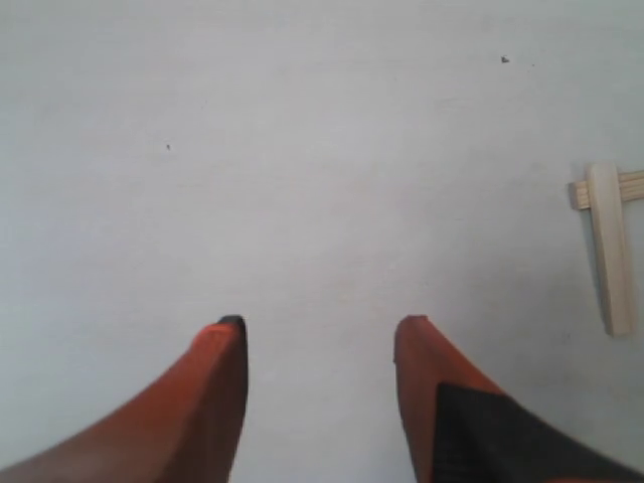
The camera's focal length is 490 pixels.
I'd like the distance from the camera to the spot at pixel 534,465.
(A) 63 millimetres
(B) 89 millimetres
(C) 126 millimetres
A
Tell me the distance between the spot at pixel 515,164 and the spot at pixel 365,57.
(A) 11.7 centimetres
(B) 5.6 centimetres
A
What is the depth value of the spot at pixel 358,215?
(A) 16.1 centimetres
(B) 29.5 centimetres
B
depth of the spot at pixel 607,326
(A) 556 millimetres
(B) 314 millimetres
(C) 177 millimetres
B
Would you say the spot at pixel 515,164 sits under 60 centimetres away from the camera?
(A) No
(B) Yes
B
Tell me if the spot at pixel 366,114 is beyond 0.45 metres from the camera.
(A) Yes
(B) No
B
